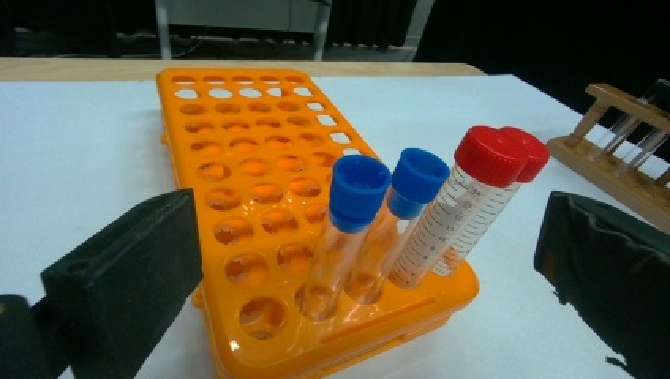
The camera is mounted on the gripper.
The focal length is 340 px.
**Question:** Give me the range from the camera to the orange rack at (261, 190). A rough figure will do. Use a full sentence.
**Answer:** Relative to the camera, the orange rack at (261, 190) sits at a depth of 189 millimeters.

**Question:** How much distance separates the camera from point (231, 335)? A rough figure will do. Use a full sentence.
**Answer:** The camera sees point (231, 335) at a depth of 124 millimeters.

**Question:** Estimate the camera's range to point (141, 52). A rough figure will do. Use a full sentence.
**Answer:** Point (141, 52) is at a depth of 1720 millimeters.

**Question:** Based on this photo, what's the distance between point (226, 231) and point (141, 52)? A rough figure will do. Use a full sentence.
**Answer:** As the crow flies, point (226, 231) to point (141, 52) is 1946 millimeters.

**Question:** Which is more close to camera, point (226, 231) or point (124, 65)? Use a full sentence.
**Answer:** In the comparison between point (226, 231) and point (124, 65), the closer to the camera is point (226, 231).

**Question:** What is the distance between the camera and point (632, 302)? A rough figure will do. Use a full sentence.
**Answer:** Point (632, 302) is at a depth of 63 millimeters.

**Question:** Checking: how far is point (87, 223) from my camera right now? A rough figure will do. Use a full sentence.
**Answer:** The camera is separated from point (87, 223) by 202 millimeters.

